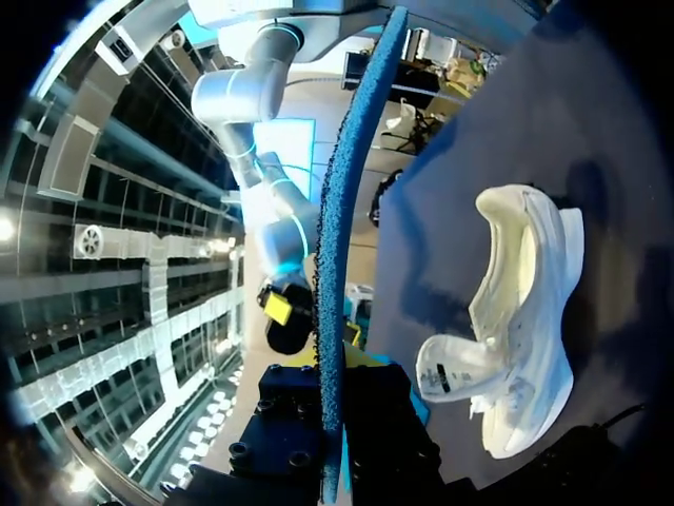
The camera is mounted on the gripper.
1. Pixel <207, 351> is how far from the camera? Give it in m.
5.76 metres.
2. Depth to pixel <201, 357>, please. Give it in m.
5.38 metres.
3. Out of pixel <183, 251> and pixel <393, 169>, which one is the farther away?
Pixel <183, 251>.
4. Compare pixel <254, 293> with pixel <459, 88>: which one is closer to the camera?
Pixel <459, 88>.
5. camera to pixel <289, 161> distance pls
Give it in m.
1.69 metres.
